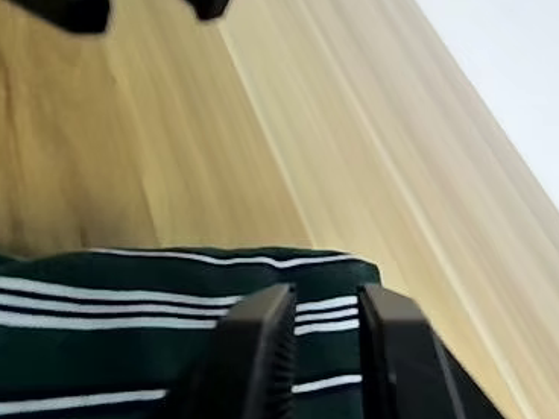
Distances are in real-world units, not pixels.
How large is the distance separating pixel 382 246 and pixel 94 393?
202 millimetres

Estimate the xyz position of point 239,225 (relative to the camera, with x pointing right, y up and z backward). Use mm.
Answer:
(-19, -8, -216)

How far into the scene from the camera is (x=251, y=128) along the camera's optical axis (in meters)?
0.270

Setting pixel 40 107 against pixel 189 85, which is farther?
pixel 189 85

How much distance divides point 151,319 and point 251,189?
0.370 feet

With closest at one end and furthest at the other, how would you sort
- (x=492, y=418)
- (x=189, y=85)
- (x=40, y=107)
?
1. (x=492, y=418)
2. (x=40, y=107)
3. (x=189, y=85)

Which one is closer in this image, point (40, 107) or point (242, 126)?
point (40, 107)

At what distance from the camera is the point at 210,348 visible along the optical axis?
0.072m

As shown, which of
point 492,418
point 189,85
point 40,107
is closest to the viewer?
point 492,418

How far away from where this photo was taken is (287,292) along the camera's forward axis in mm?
101

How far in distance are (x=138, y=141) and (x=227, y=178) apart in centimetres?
4.5

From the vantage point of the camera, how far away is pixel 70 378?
111 millimetres

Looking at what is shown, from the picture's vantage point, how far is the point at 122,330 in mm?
129

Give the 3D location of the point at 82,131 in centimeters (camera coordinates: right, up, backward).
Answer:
(-8.0, 3.1, -19.3)

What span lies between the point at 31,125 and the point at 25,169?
0.023m

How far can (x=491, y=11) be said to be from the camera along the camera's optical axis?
1.819 feet

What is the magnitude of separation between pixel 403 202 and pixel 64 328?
25.5cm

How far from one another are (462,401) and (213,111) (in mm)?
221

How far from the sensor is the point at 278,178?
259 mm

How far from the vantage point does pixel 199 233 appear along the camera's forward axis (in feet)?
0.650

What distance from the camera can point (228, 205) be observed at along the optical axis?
220 millimetres

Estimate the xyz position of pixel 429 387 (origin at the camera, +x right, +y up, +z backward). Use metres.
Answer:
(0.021, -0.025, -0.062)
